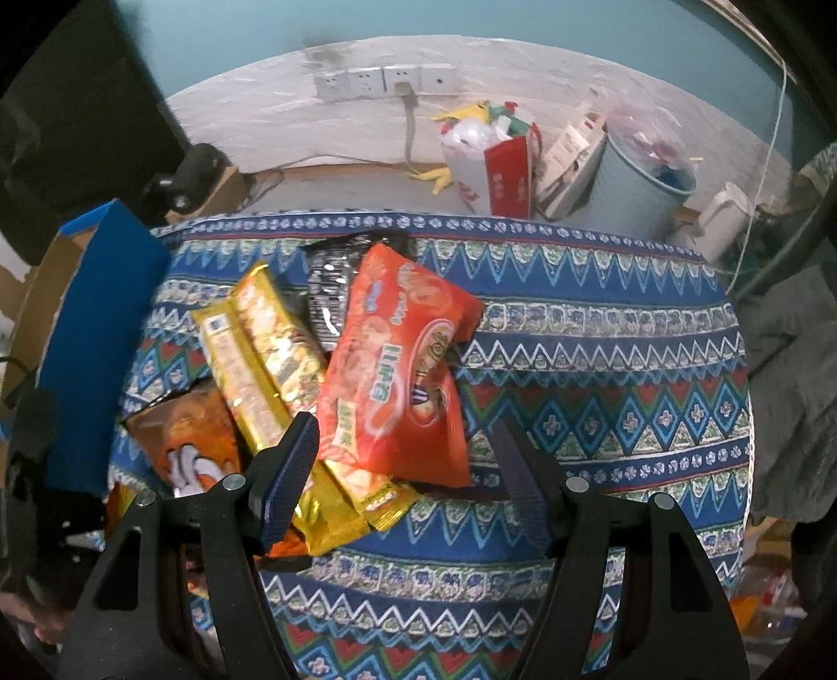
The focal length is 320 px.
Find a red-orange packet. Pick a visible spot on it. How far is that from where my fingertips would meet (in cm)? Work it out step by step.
Where the fingertips would meet: at (407, 427), depth ~ 12.9 cm
Red-orange packet: at (397, 377), depth ~ 18.7 cm
Forward = object depth - fingertip depth = 18.7 - 12.9 = 5.8 cm
Right of the fingertips ~ -0.6 cm
Down from the fingertips ~ -1.4 cm
Distance = sqrt(forward**2 + right**2 + down**2) = sqrt(5.8**2 + (-0.6)**2 + (-1.4)**2) = 6.0 cm
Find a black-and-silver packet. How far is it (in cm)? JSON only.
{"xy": [329, 282], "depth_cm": 23.8}
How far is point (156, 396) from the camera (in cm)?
23.1
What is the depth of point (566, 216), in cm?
71.7
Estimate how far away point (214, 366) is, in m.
0.214
